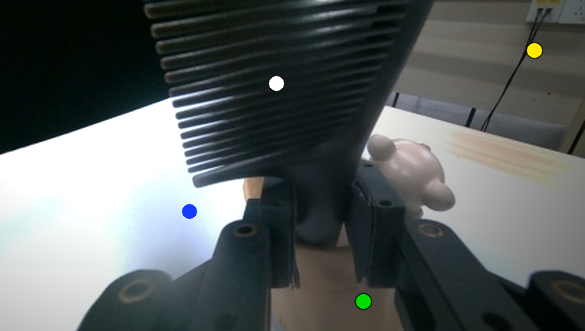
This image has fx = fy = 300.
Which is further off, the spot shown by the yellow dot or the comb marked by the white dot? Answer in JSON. {"value": "spot shown by the yellow dot"}
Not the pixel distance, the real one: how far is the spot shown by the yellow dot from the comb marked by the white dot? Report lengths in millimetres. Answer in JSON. {"value_mm": 1362}
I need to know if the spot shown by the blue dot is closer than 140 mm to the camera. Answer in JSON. {"value": false}
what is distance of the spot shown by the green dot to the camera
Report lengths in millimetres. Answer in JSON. {"value_mm": 94}
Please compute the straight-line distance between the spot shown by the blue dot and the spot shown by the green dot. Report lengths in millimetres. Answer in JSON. {"value_mm": 184}
